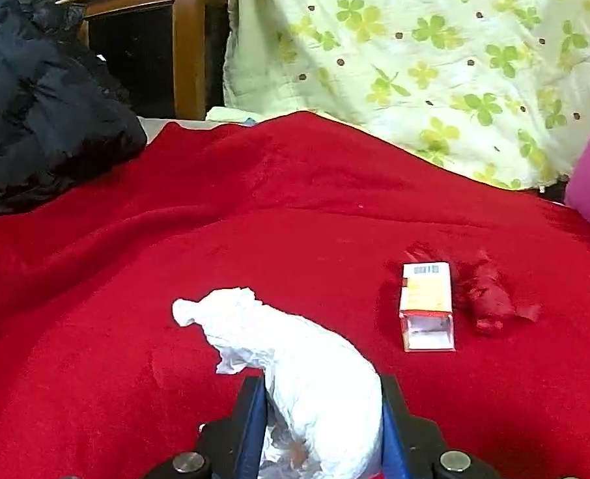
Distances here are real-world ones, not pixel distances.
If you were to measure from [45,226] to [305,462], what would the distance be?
486mm

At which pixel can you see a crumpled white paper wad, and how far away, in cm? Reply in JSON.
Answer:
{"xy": [309, 392], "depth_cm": 9.8}

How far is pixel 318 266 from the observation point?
46.7cm

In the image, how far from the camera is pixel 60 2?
0.815 meters

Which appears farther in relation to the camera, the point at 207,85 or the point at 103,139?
the point at 207,85

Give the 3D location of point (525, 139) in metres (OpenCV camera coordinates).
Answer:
(0.572, -0.267, 0.863)

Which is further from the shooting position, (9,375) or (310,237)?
(310,237)

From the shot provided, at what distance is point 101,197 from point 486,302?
0.519 m

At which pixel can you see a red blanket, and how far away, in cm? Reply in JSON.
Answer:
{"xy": [55, 332], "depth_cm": 35.2}

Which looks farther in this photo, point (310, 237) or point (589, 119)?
point (589, 119)

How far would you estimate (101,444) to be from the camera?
0.823 feet

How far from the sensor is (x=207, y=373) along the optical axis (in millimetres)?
319

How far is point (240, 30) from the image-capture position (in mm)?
991

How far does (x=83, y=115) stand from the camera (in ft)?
1.509

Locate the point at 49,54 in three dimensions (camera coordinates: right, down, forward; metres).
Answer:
(-0.330, -0.257, 0.422)

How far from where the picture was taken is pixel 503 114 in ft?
2.886

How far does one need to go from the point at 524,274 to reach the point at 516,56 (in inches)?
29.06

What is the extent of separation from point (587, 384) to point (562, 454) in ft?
0.317

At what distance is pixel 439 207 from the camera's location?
622mm
